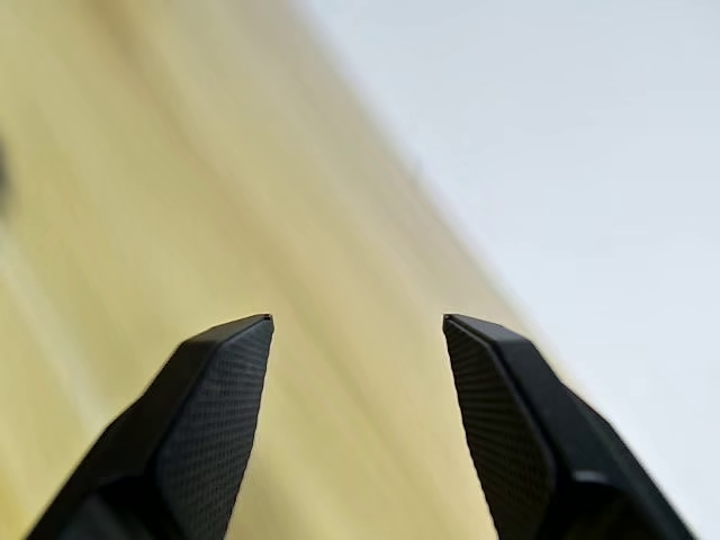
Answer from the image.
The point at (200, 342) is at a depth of 72 millimeters.
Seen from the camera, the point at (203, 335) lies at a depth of 78 millimeters.
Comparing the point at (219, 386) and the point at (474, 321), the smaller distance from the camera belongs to the point at (219, 386).
